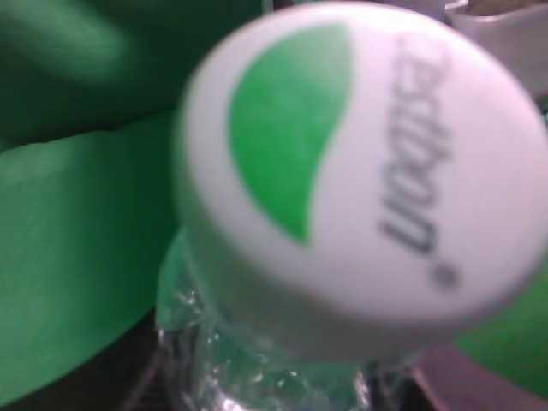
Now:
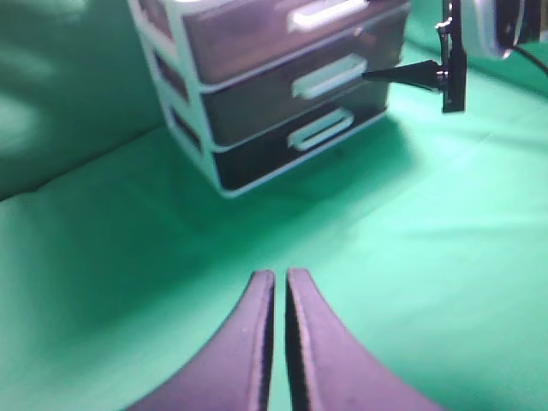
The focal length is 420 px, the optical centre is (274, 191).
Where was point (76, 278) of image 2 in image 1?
[137, 243]
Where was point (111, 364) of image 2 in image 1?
hidden
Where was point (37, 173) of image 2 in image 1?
[117, 112]
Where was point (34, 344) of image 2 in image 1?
[78, 310]
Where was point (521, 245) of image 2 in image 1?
out of view
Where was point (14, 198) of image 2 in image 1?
[90, 135]
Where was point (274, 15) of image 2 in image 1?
out of view
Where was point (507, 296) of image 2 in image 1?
out of view
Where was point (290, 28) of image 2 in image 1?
out of view
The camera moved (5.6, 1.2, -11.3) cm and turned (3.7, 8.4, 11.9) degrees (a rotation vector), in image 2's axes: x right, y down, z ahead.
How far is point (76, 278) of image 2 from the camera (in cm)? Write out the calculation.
In image 1: (137, 243)
Lens distortion: small
Corrected for the turn = (137, 243) rotated by (-3.7, -8.4, -11.9) degrees = (81, 311)
Shift in y = 311 - 278 = 33 px
Pixels from centre = 311 - 191 = 120 px
Depth = (focal length * move down - pixels from centre * move ahead) / shift = (420 * 1.2 - 120 * (-11.3)) / 33 = (504 - (-1356)) / 33 = 1860 / 33 = 56.4 cm
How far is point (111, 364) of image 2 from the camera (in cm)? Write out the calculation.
In image 1: hidden, so can't triangulate
Estimated depth: about 48.2 cm
